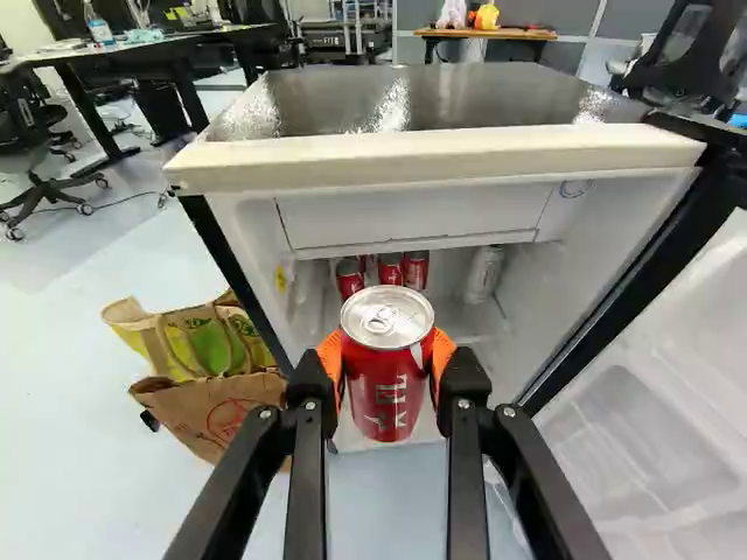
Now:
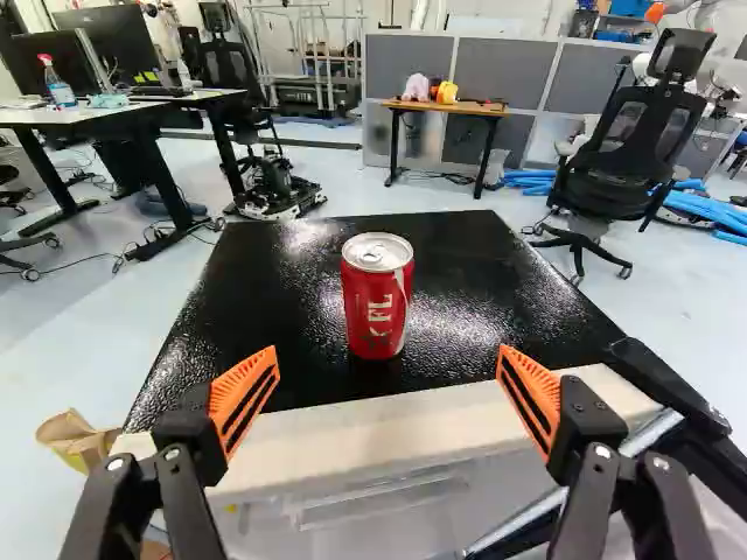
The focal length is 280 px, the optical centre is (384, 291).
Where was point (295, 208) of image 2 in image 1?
hidden
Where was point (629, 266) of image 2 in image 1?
hidden
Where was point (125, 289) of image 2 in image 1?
[170, 222]
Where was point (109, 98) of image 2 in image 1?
[144, 33]
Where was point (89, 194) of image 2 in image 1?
[130, 142]
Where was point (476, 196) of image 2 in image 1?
hidden
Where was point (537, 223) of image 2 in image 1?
hidden
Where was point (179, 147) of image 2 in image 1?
[213, 99]
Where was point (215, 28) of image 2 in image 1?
out of view
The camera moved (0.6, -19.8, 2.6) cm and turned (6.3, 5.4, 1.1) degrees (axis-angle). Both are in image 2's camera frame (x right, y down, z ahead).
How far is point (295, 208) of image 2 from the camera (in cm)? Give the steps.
Match in image 1: hidden, so can't triangulate
Depth ≈ 209.4 cm
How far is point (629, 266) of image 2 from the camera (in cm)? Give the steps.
Match in image 1: hidden, so can't triangulate
Depth ≈ 169.9 cm
